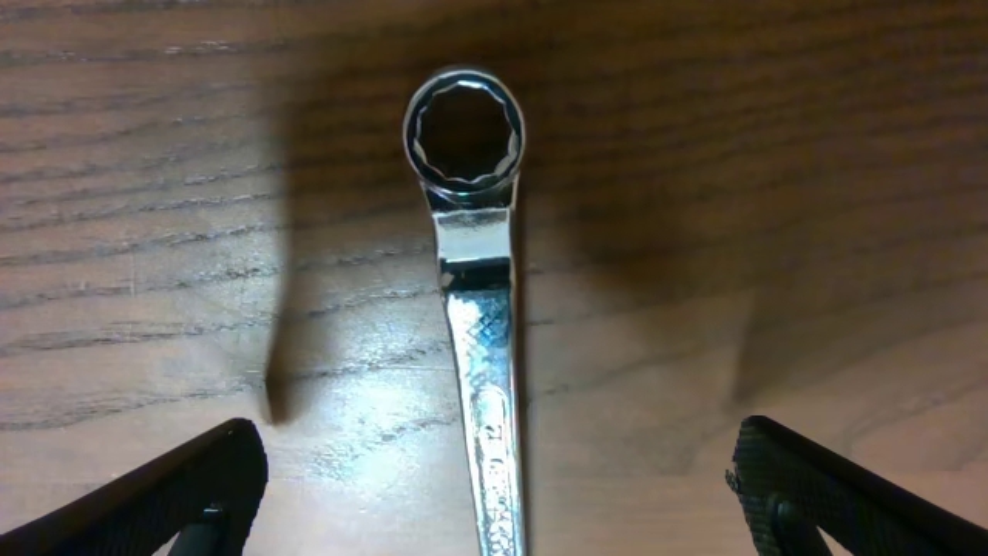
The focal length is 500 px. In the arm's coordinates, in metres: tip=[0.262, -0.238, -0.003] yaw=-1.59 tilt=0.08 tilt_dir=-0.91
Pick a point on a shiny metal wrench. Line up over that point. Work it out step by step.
Shiny metal wrench: at (470, 232)
Going straight down, the gripper lands at: (488, 459)
Gap right in the picture ≈ -0.004 m
Gap up in the picture ≈ 0.044 m
Picture right, in the arm's axes = (cos(yaw), sin(yaw)) = (cos(-1.59), sin(-1.59)) = (-0.019, -1.000)
Picture up, in the arm's axes = (-sin(yaw), cos(yaw)) = (1.000, -0.019)
Move = gap right × picture right + gap up × picture up = -0.004 × (-0.019, -1.000) + 0.044 × (1.000, -0.019) = (0.044, 0.003) m
Goal = tip + move = (0.262, -0.238) + (0.044, 0.003) = (0.306, -0.235) m
Length of the move = √(0.044² + 0.003²) = 0.044 m
Lined up before the move (within 0.02 m)? 0.044 ≥ 0.02, so no
